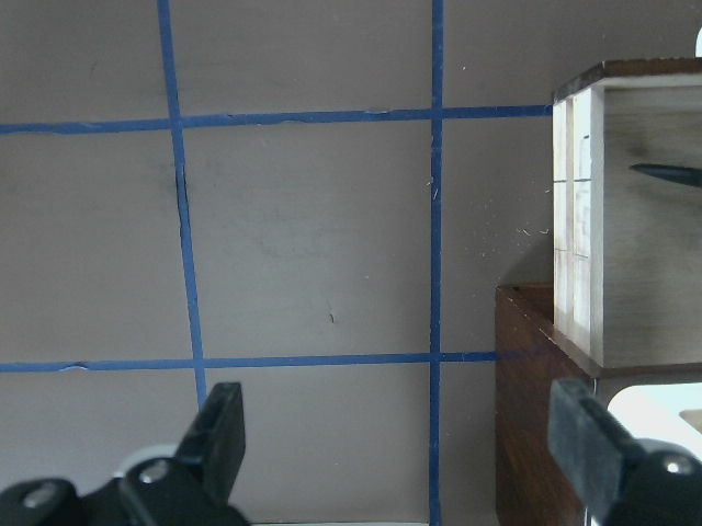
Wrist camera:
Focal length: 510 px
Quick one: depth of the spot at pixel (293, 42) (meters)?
About 0.45 m.
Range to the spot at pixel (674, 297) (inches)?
Looks like 15 in.
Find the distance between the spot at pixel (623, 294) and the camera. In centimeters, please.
Estimated at 37 cm.
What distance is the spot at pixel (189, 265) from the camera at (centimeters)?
Estimated at 50 cm.
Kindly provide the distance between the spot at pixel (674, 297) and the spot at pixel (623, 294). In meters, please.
approx 0.04 m
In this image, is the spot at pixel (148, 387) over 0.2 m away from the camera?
yep
